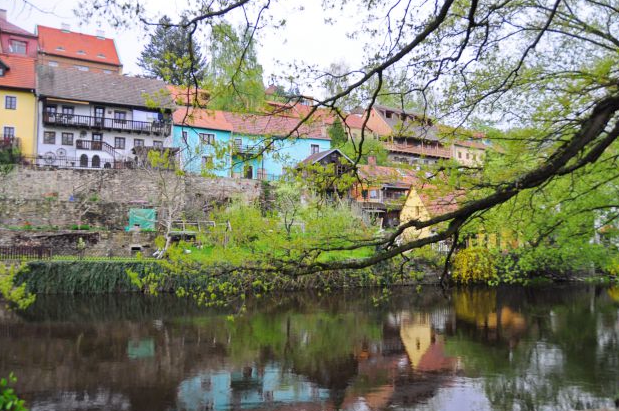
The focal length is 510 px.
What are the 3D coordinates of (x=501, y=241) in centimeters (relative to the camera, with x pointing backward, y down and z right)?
(-1735, 124, 659)

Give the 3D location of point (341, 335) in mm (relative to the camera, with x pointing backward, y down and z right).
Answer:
(-15642, 4015, 989)

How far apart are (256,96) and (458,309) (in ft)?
57.1

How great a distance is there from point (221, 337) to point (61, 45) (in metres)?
45.0

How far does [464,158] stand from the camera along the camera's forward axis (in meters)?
51.0

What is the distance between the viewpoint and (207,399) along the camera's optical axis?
972 centimetres

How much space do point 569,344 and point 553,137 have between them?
9.69 m

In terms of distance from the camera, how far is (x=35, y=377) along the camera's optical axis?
1077 centimetres

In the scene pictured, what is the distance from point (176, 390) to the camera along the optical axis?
33.5ft

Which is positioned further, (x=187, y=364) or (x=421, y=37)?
(x=187, y=364)

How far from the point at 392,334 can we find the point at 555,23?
35.7 ft

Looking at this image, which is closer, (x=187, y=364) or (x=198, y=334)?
(x=187, y=364)

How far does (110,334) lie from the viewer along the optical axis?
598 inches

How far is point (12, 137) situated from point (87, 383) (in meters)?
26.1

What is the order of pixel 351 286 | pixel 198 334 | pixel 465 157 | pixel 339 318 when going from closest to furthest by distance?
pixel 198 334 → pixel 339 318 → pixel 351 286 → pixel 465 157

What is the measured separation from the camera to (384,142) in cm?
656

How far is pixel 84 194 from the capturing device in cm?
2773

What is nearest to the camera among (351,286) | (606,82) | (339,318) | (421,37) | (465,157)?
(421,37)

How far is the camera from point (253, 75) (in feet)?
17.5

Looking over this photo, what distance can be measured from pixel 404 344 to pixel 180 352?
630cm

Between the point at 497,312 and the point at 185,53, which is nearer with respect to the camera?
the point at 185,53

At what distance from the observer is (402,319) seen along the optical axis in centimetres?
1859

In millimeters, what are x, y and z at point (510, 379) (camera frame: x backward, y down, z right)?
(-11071, 3812, 4405)
